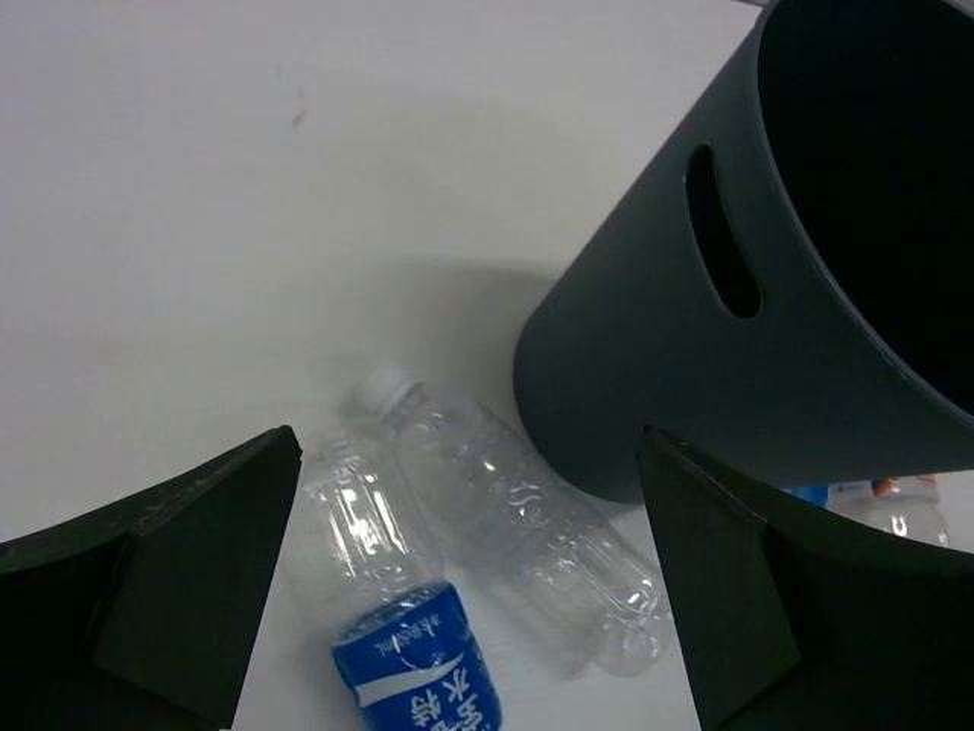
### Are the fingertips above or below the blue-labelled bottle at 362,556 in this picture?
Above

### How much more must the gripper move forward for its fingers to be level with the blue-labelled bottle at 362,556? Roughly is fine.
5 centimetres

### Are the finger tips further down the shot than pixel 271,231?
Yes

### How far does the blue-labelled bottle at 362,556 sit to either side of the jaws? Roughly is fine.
Left by 6 centimetres

